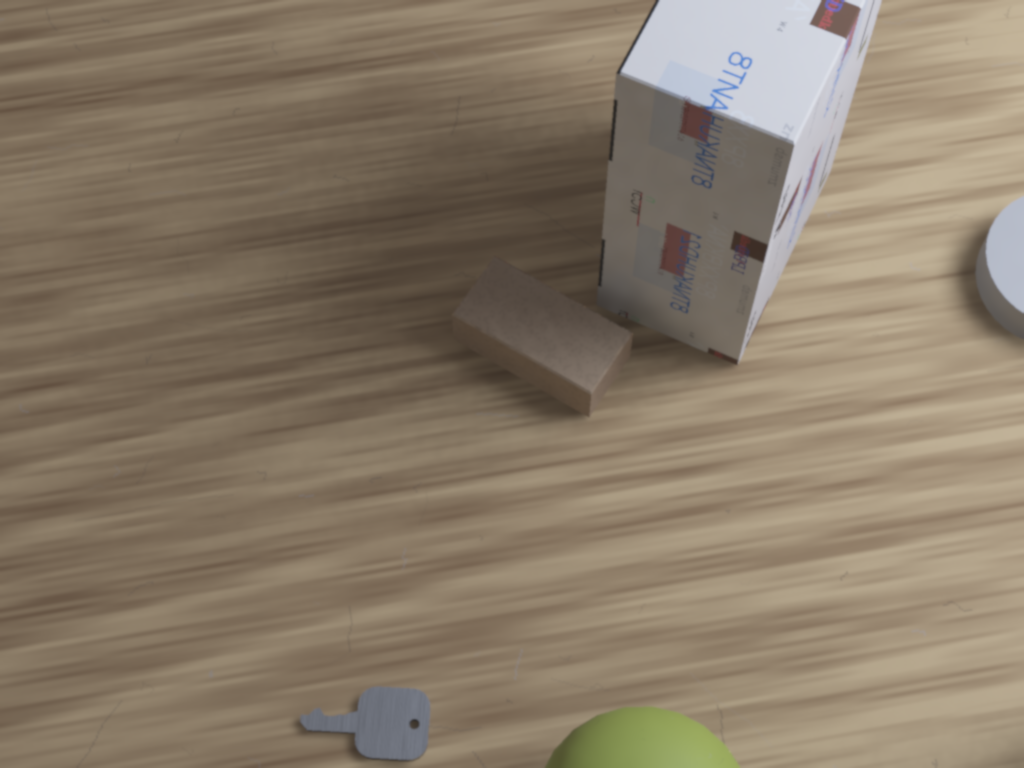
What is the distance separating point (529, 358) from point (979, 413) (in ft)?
0.607

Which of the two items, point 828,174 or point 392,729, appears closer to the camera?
point 392,729

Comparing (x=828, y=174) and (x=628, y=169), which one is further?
(x=828, y=174)

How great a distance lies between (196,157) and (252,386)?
113mm

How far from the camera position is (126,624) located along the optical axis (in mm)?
707

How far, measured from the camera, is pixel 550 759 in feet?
2.105

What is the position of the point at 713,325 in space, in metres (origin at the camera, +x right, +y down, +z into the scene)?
(0.080, -0.023, 0.729)

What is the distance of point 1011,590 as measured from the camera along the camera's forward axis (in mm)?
711

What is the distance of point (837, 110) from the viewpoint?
69.3 cm

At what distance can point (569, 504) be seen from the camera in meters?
0.727

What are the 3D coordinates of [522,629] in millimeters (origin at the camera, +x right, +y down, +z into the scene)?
(4, 95, 706)

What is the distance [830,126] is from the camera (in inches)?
27.30

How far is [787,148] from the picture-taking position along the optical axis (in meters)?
0.597

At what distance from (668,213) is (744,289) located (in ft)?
0.154

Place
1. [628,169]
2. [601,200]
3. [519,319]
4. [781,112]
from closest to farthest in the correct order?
[781,112] → [628,169] → [519,319] → [601,200]

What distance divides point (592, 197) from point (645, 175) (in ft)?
0.431

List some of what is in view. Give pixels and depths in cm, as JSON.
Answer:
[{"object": "box", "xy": [722, 157], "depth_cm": 62.0}]

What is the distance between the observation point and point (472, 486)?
730 mm
